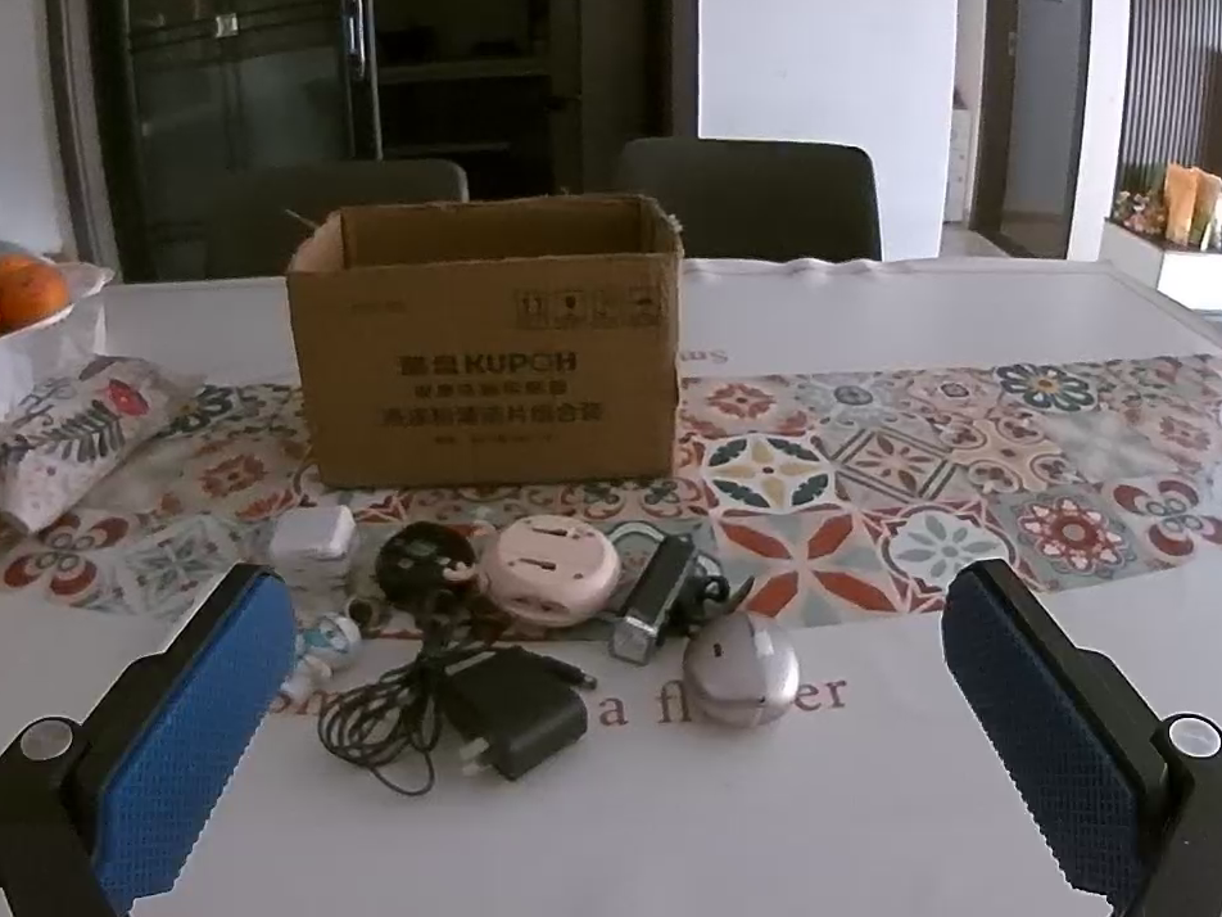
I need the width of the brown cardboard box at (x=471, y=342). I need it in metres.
0.225 m
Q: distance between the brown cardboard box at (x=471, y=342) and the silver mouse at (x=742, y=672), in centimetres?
23.8 cm
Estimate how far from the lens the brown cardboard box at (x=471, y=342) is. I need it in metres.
0.451 m
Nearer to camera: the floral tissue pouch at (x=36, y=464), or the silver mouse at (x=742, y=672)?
The silver mouse
